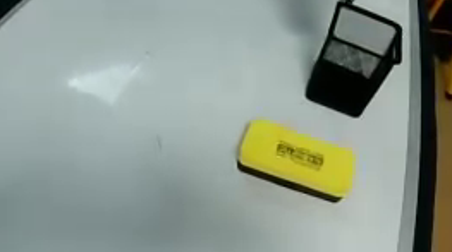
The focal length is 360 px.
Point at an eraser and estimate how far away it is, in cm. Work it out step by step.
Pixel: (296, 160)
Opposite edges: (240, 140), (352, 179)
Size in the image = √((352 - 240)² + (179 - 140)²) = 119 px
Real size ≈ 11.2 cm
Depth = focal length · real size / size in the image = 360 · 11.2 / 119 = 33.9 cm
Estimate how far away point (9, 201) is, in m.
0.266
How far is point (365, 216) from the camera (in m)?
0.346
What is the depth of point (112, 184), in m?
0.306
